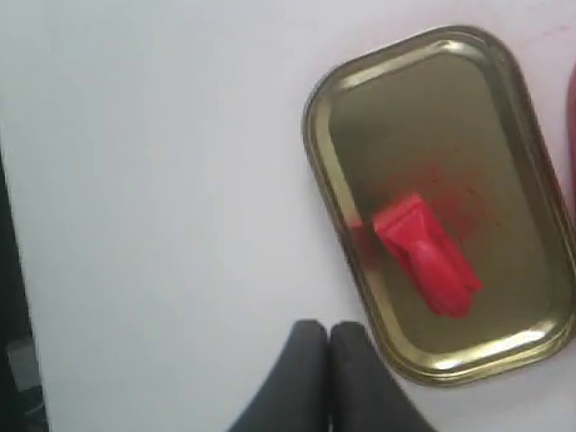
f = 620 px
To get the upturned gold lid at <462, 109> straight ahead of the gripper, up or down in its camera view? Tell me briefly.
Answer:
Direction: up.
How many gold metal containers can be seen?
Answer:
Just one
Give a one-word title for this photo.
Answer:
Tray
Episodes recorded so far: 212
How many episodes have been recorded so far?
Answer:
So far, 212 episodes have been recorded.
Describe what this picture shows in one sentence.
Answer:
A small red object sits in a gold-coloured tray with red smudges on it, on a white surface, with a dark blurry shape at the bottom edge.
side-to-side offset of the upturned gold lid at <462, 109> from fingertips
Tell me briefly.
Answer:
5.9cm right, approximately.
